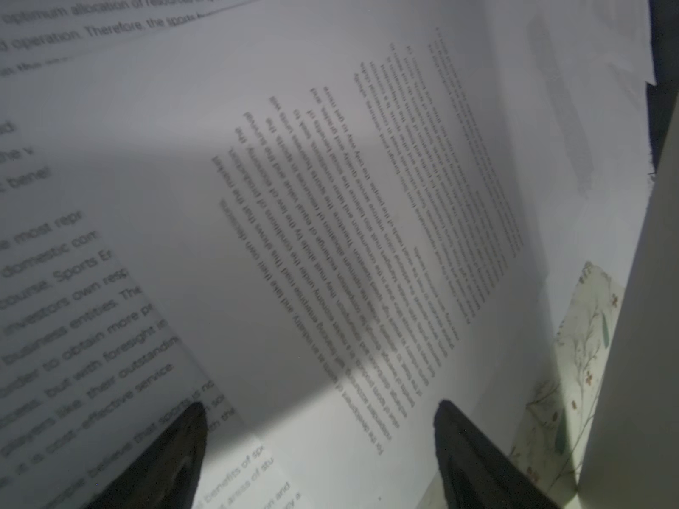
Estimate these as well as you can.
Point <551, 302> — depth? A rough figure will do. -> Estimated at 0.23 m.
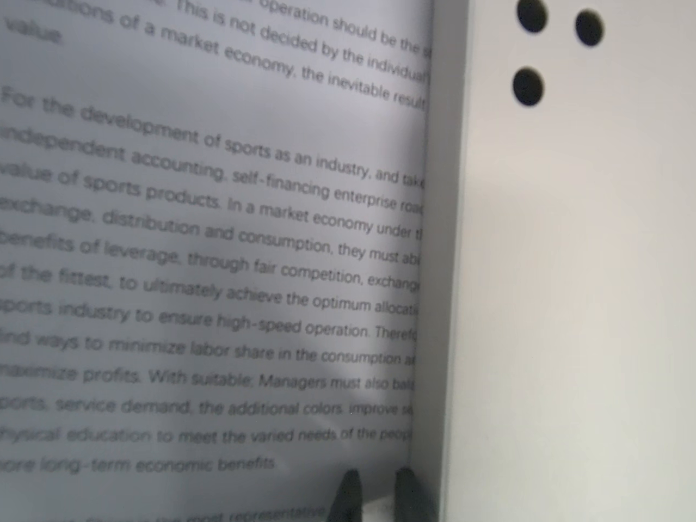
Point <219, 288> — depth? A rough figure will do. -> Estimated at 0.09 m.
